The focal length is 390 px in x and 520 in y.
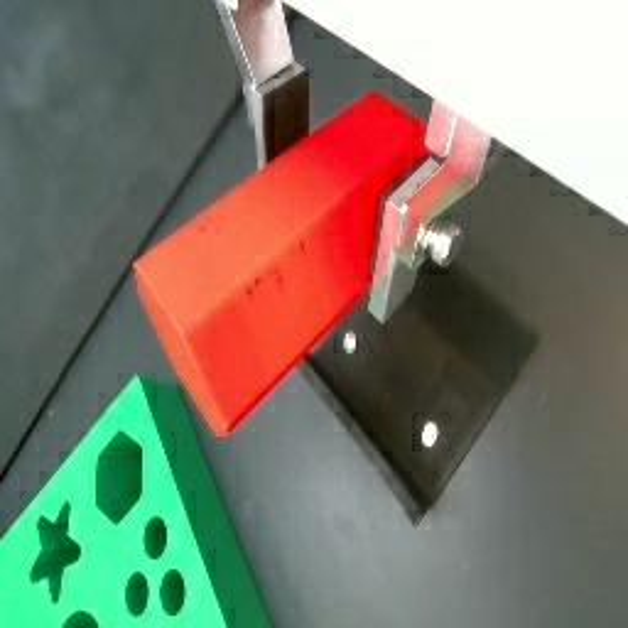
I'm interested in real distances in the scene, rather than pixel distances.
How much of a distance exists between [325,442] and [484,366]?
12.2 cm

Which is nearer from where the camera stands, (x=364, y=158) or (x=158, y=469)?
(x=364, y=158)

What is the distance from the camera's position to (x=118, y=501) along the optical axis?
32.2 centimetres

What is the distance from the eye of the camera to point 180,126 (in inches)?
15.22

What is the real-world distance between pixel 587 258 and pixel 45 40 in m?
0.461

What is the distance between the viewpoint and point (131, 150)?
380mm

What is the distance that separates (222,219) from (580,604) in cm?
25.7

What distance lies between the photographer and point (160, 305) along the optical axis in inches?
4.09

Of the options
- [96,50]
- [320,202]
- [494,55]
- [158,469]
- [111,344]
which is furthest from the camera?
[111,344]

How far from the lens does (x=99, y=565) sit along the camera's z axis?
0.291 meters

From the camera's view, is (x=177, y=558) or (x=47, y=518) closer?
(x=177, y=558)

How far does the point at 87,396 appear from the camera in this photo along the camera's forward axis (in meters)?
0.400

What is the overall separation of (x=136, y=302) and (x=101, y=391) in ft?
0.251

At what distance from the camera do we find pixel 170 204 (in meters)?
0.408

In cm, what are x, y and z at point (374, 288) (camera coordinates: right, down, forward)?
(2.3, -0.7, 13.3)

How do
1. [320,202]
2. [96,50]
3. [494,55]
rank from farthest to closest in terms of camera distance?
[96,50] > [320,202] > [494,55]

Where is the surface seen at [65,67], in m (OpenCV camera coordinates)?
(-0.223, -0.173, 0.351)

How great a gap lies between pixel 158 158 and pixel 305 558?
0.314 metres

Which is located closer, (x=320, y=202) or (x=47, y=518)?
(x=320, y=202)

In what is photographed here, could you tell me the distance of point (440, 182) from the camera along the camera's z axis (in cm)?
11.2

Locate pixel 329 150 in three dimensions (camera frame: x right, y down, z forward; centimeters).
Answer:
(0.8, -4.5, 13.8)

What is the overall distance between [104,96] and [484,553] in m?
0.427

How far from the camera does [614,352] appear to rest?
239 mm
